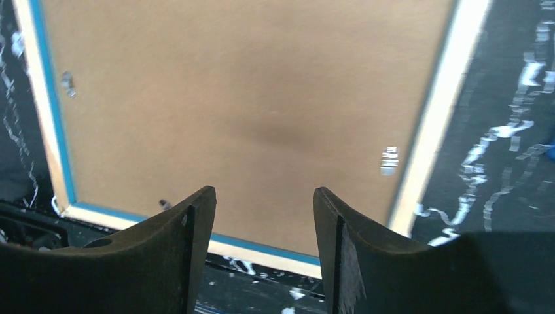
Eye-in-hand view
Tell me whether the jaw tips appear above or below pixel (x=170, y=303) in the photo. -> above
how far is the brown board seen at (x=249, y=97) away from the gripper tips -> 9.8 centimetres
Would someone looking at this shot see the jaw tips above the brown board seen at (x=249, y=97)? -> no
